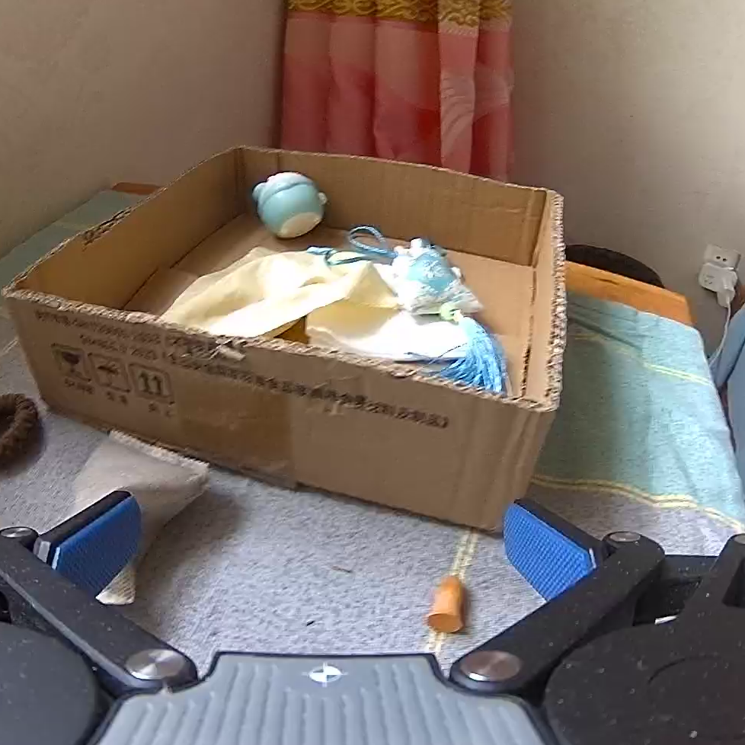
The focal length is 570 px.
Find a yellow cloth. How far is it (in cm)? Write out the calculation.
Position in the image: (260, 295)
Opposite edges: (163, 313), (374, 267)
Size in the image = √((374 - 163)² + (313 - 267)²) = 216 px
Actual size ≈ 12.8 cm
Depth = focal length · actual size / size in the image = 570 · 12.8 / 216 = 33.8 cm
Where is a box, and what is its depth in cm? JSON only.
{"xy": [273, 408], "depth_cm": 22.7}
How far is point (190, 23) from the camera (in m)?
0.57
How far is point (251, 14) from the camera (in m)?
0.68
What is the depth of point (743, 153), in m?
0.87
